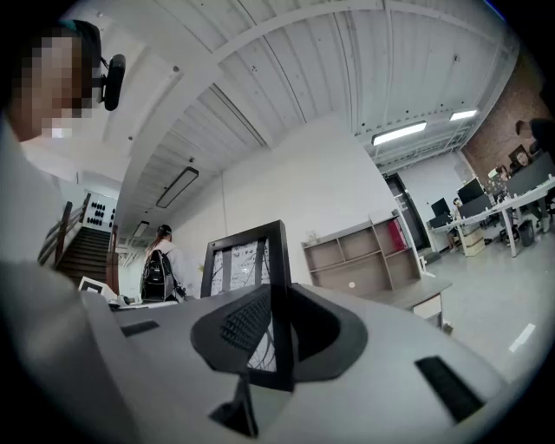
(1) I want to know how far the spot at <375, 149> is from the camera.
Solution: 2.19 m
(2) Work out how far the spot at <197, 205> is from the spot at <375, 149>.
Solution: 3.81 m
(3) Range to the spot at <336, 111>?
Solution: 1.48 m
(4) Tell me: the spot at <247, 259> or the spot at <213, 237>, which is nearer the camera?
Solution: the spot at <247, 259>
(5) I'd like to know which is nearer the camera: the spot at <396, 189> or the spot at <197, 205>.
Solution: the spot at <197, 205>
